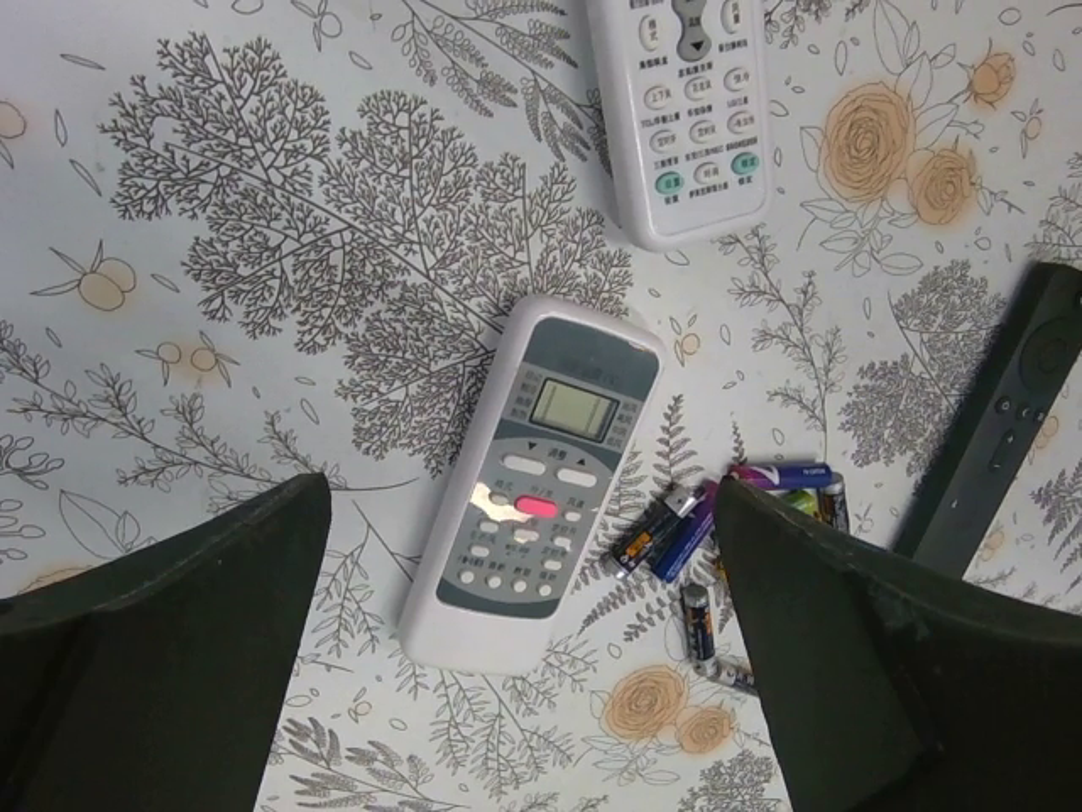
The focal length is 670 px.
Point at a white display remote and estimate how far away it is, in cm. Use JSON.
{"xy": [572, 376], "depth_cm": 20.7}
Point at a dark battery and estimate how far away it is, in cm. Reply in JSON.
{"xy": [832, 498], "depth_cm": 27.0}
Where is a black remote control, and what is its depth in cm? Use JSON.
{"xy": [1035, 347], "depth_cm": 26.9}
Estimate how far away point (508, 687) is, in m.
0.261
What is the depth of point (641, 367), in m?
0.213
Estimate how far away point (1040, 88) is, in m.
0.243
